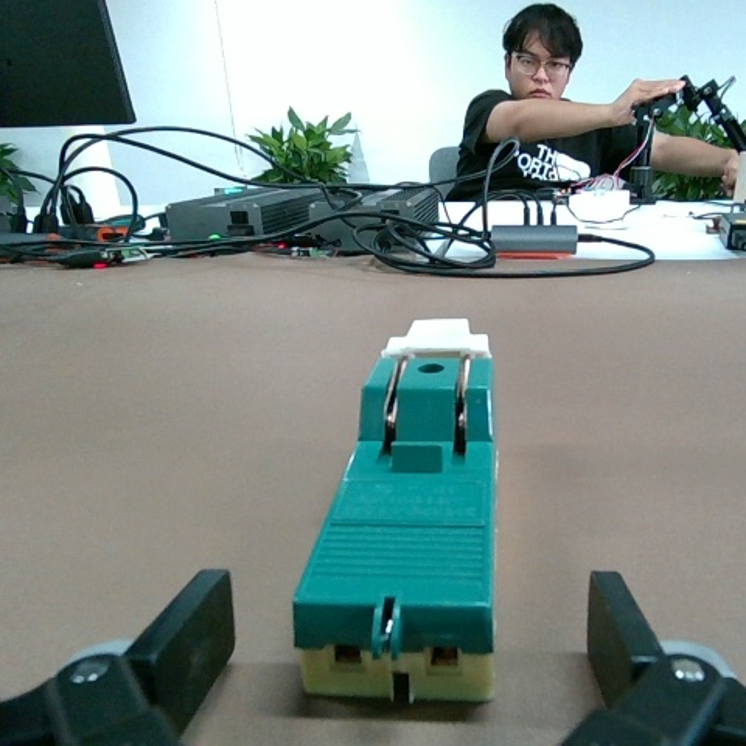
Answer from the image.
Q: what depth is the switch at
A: 15.2 centimetres.
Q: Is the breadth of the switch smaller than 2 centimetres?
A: No.
